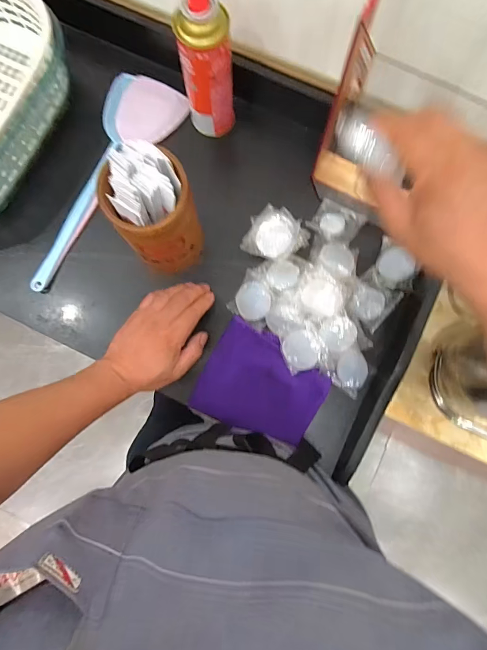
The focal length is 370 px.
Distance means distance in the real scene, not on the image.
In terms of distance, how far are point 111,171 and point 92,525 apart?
337 mm

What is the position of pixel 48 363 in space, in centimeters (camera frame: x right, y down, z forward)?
(-78.8, 15.5, 147.6)

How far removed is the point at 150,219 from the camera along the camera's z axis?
16.41 inches

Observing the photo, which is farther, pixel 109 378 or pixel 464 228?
pixel 109 378

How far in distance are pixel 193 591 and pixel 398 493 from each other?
1395 mm

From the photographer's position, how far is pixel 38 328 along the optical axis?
0.547m

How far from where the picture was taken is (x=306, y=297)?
18.65 inches

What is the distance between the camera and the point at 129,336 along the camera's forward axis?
1.634 ft

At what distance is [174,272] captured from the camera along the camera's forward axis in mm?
534

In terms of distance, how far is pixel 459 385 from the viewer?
53.0 centimetres

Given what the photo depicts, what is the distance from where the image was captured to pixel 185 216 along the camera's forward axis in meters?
0.429

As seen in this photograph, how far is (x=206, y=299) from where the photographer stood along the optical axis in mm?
514

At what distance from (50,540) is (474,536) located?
149.4cm

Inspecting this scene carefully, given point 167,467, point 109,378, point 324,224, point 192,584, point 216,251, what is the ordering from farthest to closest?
point 216,251 > point 324,224 > point 109,378 > point 167,467 > point 192,584

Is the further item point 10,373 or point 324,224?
point 10,373

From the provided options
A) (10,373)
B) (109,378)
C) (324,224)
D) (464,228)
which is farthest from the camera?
(10,373)

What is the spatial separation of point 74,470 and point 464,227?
1465mm

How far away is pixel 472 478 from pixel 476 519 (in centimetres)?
13.4

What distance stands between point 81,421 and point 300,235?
1.229 ft

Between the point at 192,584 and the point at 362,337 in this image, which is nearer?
the point at 192,584

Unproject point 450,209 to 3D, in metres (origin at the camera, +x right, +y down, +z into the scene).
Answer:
(0.154, -0.086, 0.272)

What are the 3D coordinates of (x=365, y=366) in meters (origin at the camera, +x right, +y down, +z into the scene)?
(0.168, 0.057, 0.503)

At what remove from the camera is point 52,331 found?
54.7cm
